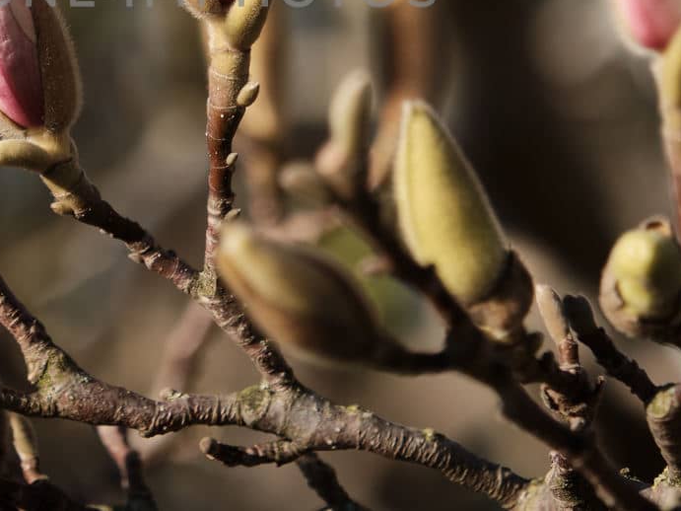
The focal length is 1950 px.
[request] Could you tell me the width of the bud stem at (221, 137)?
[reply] 0.4 centimeters
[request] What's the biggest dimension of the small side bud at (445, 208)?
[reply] 2.8 centimeters
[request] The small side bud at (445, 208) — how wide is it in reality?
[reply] 1.2 centimeters
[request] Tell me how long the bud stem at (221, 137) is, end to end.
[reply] 4.1 centimeters
